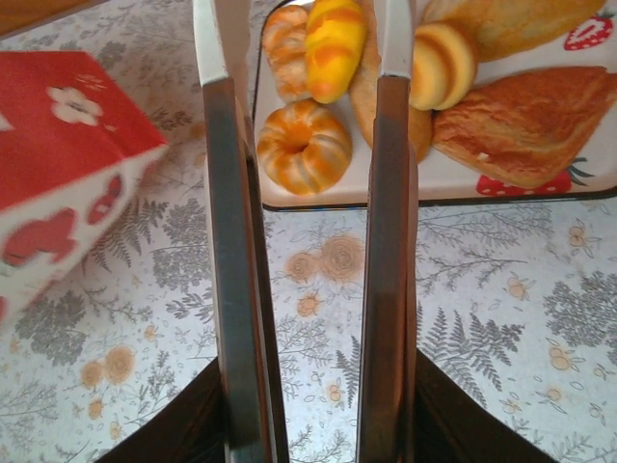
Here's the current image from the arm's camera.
The spot at (320, 95) is it farther from camera than the spot at (379, 126)? (yes/no) Answer: yes
What distance is there between the spot at (426, 239) and the spot at (344, 443)? Answer in a sentence. Answer: The actual distance between the spot at (426, 239) and the spot at (344, 443) is close to 191 millimeters.
how far away is the spot at (594, 17) from the spot at (320, 95)
Answer in a sentence. Answer: The estimated distance from the spot at (594, 17) to the spot at (320, 95) is 250 millimeters.
Tell me the distance between the spot at (50, 122) and the spot at (44, 133). Answer in a sentence. Answer: The actual distance between the spot at (50, 122) and the spot at (44, 133) is close to 12 millimeters.
Distance of the spot at (344, 443) from the lens? Answer in a sentence. Answer: The estimated depth of the spot at (344, 443) from the camera is 320 millimeters.
Distance of the spot at (594, 17) from the lens? Answer in a sentence. Answer: The camera sees the spot at (594, 17) at a depth of 328 millimeters.
is the spot at (426, 239) nearer to camera compared to the spot at (44, 133)
(yes/no) Answer: no
